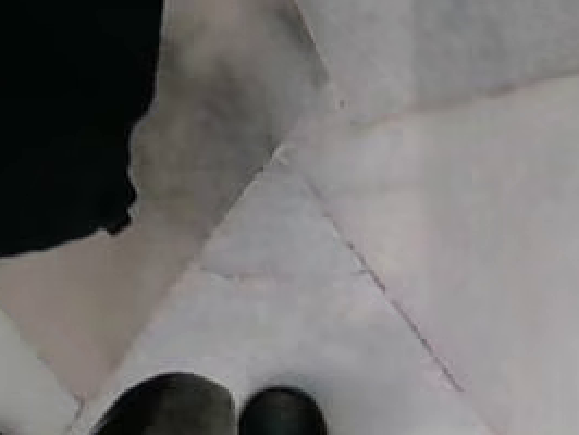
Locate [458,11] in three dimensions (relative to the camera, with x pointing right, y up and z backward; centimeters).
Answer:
(12.2, 14.6, -64.5)

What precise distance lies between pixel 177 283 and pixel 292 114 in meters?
0.150

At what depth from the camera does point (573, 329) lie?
0.628 metres

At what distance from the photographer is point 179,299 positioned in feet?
2.150

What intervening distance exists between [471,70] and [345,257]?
16.2cm

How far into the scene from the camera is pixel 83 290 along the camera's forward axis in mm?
661

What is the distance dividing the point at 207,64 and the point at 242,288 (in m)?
0.165

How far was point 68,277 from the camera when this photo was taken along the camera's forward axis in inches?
26.07

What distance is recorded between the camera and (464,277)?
0.637 metres

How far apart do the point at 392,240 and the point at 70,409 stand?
27.2 centimetres

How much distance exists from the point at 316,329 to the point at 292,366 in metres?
0.033

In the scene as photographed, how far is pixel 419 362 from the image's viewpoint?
0.637 m

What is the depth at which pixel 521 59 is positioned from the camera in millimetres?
640

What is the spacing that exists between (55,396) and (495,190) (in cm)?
36.0

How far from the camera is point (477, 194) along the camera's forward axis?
63.9cm

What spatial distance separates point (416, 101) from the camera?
64.5cm

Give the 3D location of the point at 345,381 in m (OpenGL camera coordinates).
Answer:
(0.041, -0.122, -0.642)

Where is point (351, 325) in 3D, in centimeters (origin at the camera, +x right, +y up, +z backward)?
(4.6, -8.0, -64.3)
